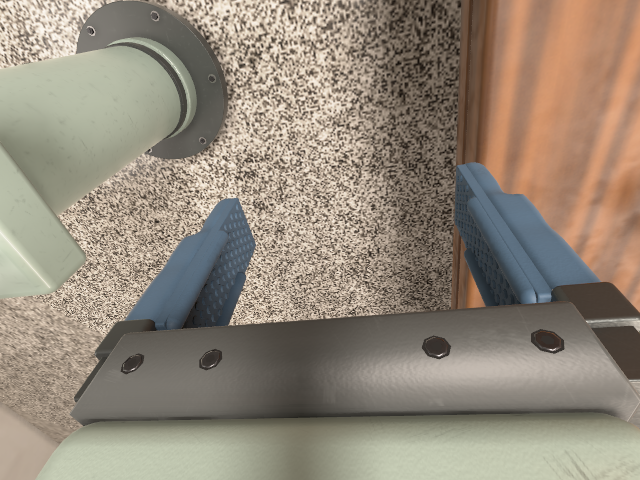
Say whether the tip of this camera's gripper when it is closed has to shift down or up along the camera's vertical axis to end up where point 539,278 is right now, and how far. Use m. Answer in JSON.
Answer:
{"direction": "down", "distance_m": 0.023}

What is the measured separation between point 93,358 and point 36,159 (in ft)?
6.84

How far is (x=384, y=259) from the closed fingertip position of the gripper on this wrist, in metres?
1.36

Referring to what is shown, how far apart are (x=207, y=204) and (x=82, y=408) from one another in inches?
55.40

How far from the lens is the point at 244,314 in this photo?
1780 millimetres

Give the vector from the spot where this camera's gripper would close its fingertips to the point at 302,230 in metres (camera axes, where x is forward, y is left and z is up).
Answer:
(1.277, 0.087, 0.027)

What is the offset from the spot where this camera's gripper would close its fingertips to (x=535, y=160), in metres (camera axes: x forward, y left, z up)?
(0.221, -0.230, 0.075)

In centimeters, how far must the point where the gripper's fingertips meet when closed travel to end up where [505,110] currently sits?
29.1

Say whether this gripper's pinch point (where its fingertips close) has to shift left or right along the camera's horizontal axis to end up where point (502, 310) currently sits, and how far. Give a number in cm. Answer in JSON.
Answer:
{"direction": "right", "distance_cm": 2.2}

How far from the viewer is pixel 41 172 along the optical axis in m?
0.56

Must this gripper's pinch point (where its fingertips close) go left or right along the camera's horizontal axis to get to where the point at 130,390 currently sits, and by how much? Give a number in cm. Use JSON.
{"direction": "left", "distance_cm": 4.8}

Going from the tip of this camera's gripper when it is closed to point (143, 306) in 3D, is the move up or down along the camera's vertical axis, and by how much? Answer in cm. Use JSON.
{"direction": "down", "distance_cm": 3.4}

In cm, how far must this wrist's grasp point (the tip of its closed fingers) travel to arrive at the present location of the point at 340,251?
133.1

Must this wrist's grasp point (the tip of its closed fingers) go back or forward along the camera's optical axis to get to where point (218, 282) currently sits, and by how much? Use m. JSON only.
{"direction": "back", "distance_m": 0.028}

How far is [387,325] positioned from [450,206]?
1.35 m

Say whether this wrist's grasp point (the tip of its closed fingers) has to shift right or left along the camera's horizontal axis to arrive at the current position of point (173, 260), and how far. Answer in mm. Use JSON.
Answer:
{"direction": "left", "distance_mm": 64}

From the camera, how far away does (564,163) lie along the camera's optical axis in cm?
37.3

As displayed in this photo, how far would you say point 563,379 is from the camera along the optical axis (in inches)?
1.97

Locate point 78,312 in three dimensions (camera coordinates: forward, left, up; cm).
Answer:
(188.6, 136.9, -41.1)

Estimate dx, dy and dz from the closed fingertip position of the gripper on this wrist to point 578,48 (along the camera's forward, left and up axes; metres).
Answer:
(0.157, -0.229, 0.164)
